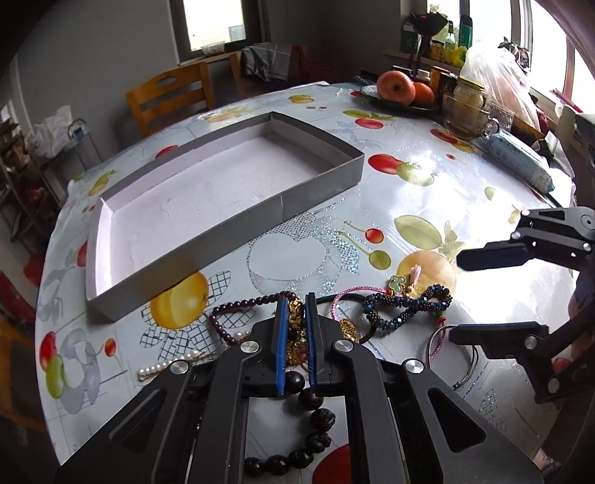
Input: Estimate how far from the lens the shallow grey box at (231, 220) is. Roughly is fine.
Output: about 6 inches
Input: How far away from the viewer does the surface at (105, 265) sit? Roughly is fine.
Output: about 7 inches
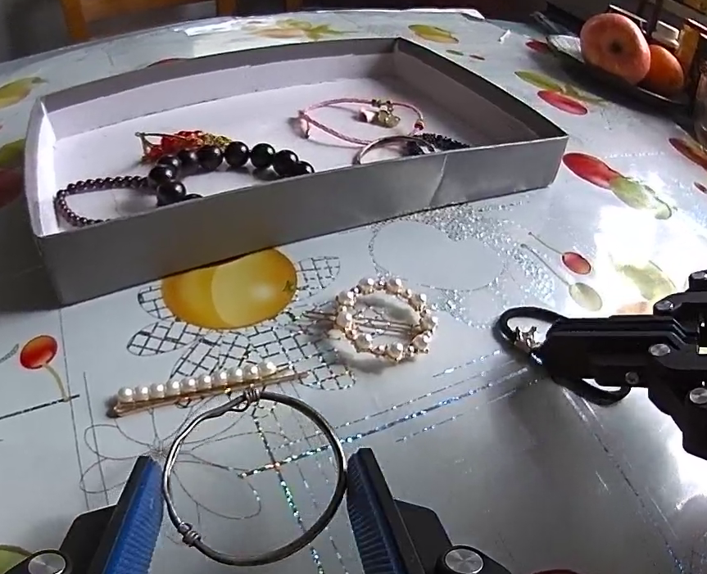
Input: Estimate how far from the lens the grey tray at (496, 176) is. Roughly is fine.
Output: about 11 inches
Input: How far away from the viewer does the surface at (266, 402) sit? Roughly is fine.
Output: about 7 inches
